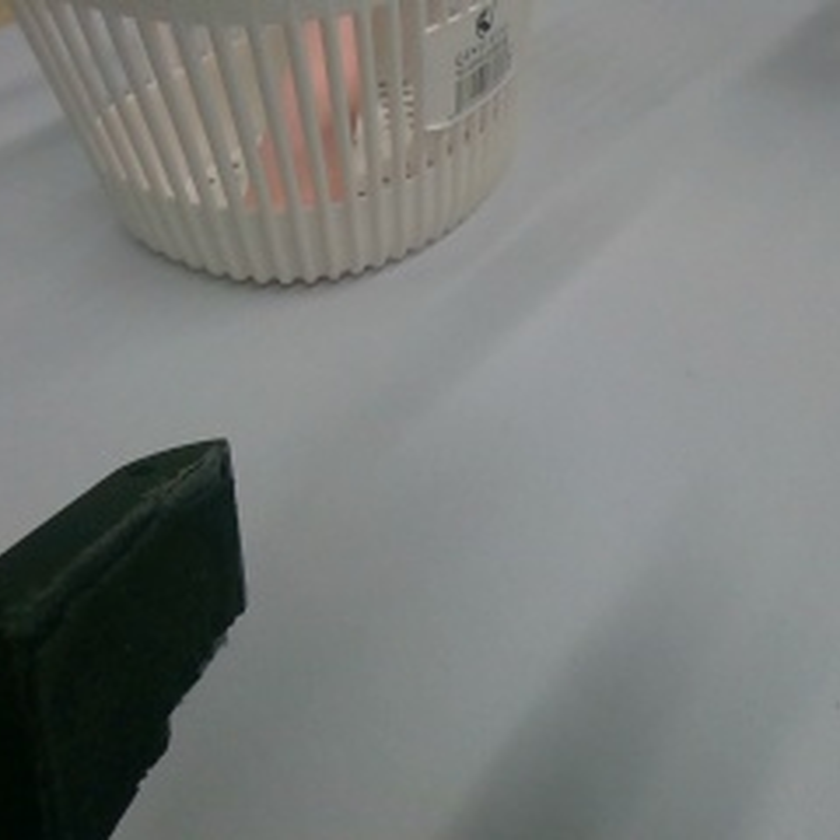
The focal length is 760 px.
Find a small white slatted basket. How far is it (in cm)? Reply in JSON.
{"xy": [288, 173], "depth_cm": 20.0}
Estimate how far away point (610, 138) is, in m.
0.313
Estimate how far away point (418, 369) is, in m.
0.223
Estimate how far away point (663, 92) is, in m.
0.339
